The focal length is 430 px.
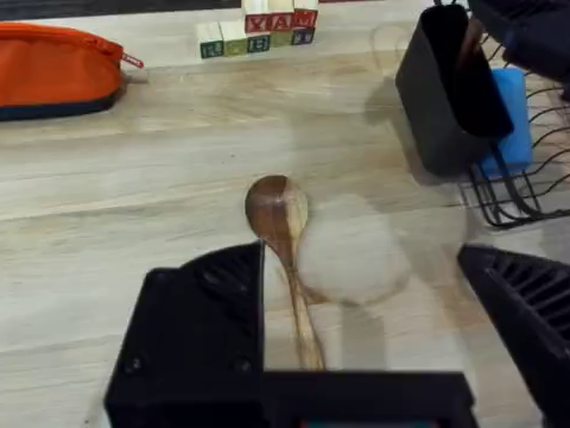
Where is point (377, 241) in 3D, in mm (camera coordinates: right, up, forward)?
(104, -32, 493)

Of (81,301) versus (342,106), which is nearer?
(81,301)

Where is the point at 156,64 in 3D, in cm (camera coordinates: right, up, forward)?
(-16.2, 18.7, 53.9)

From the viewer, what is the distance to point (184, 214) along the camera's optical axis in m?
0.476

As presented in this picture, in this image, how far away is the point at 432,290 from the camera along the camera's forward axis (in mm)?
482

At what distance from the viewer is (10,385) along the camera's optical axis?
398 millimetres

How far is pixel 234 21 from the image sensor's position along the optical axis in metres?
0.540

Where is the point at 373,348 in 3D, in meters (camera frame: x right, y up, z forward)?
(0.092, -0.140, 0.452)

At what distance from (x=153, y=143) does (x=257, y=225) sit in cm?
15.9

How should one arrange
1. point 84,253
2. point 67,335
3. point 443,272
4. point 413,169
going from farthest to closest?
point 413,169, point 443,272, point 84,253, point 67,335

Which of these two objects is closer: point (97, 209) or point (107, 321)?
point (107, 321)

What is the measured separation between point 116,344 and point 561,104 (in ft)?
2.027

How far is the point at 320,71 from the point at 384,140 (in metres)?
0.123

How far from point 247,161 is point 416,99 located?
20.1 cm

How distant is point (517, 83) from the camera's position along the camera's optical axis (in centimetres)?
48.0

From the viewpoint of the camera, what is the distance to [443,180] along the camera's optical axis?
1.740 ft

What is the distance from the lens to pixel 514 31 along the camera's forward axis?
0.310 meters

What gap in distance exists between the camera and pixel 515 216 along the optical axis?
20.71 inches

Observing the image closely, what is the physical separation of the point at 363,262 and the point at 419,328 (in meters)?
0.090

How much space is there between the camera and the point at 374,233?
49.6 cm

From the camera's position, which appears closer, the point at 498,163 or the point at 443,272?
the point at 498,163

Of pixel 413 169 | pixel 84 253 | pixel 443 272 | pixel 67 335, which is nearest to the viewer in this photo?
pixel 67 335

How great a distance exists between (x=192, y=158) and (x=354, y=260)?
0.717 ft
